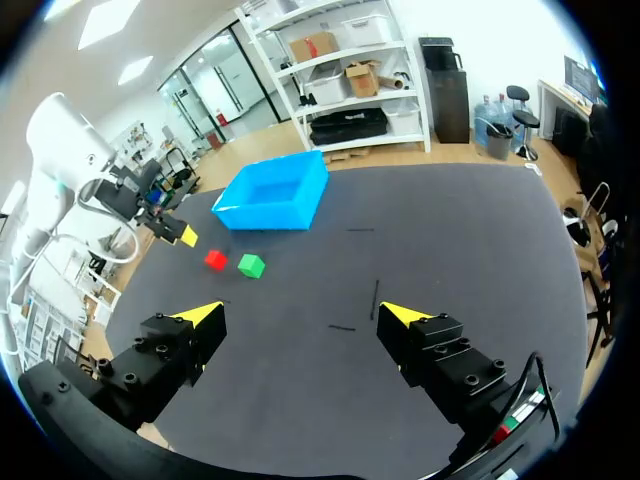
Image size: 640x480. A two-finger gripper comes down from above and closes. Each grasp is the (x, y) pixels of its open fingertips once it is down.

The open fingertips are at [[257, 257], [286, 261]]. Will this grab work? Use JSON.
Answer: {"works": false, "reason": "finger_hits_object"}

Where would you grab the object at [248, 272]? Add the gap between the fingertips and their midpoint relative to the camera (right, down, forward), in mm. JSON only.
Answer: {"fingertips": [[247, 288], [264, 251]], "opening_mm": 78, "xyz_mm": [-92, 64, 365]}

